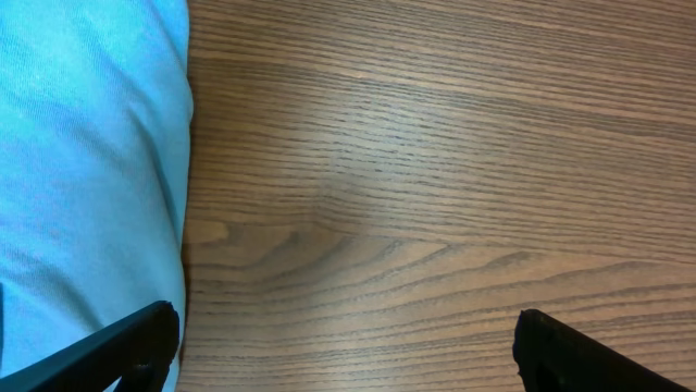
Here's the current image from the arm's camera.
How much does the wrist need to advance for the fingertips to be even with the garment at pixel [98, 107]?
=> 9.9 cm
Could you tell me how far to the left or right the garment at pixel [98, 107] is from the fingers?
=> Left by 12.0 cm
